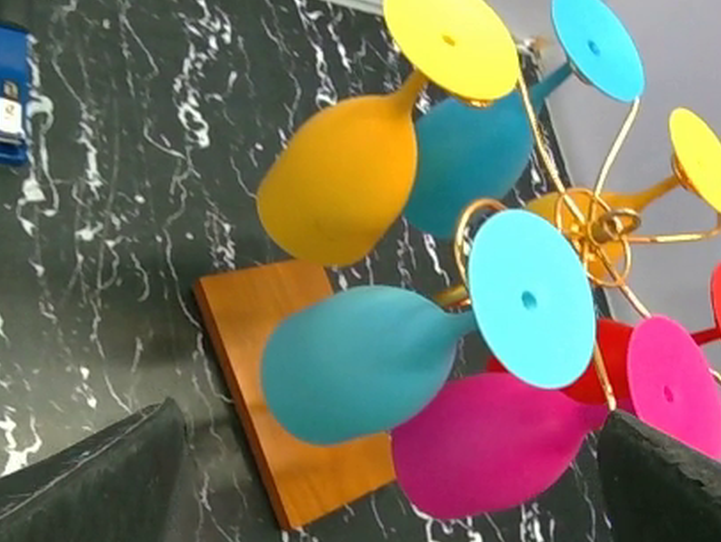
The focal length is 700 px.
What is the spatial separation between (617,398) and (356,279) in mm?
402

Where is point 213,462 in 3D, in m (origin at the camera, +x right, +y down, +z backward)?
(-0.112, 0.147, -0.531)

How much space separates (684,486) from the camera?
0.097 m

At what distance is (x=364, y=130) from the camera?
0.380 meters

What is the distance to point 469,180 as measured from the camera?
1.487 feet

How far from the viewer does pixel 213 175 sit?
629 millimetres

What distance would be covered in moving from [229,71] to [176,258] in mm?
208

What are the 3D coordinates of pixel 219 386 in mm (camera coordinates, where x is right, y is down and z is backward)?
(-112, 93, -557)

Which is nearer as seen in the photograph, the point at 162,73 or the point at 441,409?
the point at 441,409

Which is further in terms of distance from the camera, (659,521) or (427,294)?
(427,294)

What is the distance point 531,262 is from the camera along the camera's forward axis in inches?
11.29

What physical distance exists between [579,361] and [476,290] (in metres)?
0.061

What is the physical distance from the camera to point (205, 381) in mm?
552

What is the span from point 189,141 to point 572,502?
537 mm

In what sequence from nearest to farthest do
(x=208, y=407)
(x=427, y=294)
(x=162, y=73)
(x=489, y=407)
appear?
1. (x=489, y=407)
2. (x=208, y=407)
3. (x=162, y=73)
4. (x=427, y=294)

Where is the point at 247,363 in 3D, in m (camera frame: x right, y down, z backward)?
(-0.089, 0.074, -0.555)

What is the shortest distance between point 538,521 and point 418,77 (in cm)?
51.6

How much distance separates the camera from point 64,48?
594 millimetres

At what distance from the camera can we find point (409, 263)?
2.370ft

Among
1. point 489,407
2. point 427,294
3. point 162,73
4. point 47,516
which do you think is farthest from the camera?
point 427,294

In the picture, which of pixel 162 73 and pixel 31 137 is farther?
pixel 162 73

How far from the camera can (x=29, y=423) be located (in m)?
0.471

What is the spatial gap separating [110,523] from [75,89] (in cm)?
54.4
